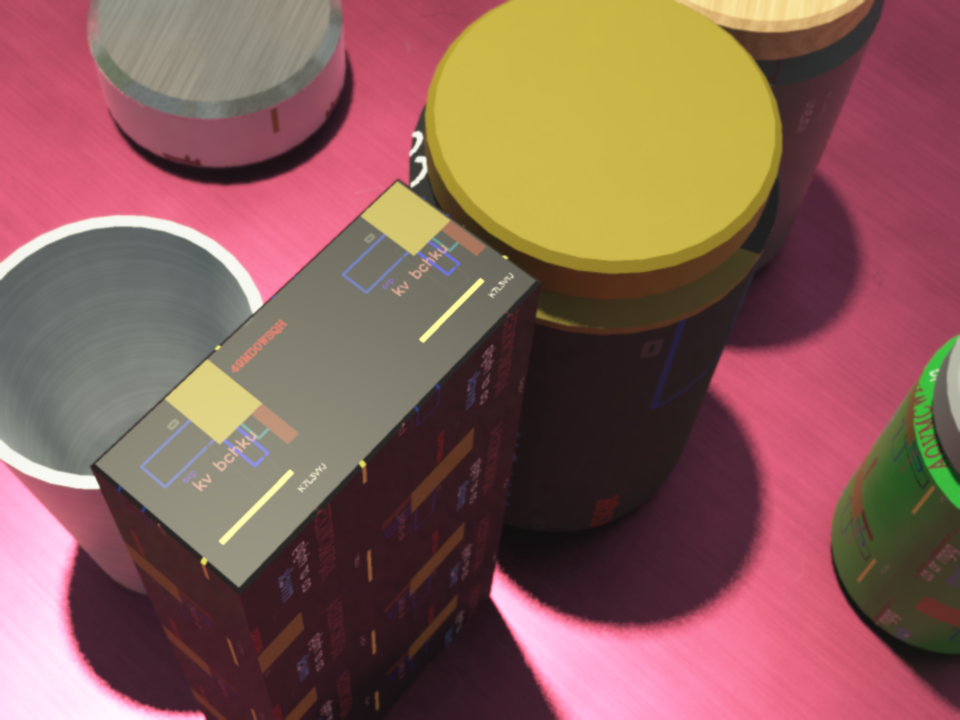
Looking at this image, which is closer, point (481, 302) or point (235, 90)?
point (481, 302)

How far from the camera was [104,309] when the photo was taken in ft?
1.29

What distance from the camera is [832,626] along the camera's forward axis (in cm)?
44.0

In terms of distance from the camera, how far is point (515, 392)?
315 mm

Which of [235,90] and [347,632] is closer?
[347,632]

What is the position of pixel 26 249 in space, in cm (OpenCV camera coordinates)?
(-11.1, -2.7, 36.4)

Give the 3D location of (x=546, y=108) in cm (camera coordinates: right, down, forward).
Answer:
(1.5, -5.7, 33.7)

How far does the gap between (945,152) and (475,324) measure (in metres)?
0.31

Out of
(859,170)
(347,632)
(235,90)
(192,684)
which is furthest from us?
(859,170)

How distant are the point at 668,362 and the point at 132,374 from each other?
0.518ft

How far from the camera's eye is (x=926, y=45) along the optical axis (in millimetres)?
547

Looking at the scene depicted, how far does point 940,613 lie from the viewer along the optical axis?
40.7 centimetres

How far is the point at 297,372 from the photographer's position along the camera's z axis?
26.8cm

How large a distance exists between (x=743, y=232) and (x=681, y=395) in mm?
66

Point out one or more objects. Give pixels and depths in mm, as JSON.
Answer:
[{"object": "box", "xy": [334, 471], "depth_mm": 259}]

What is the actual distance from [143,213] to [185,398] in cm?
24.6

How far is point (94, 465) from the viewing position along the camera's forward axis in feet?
0.85

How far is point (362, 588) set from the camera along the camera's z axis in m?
0.31
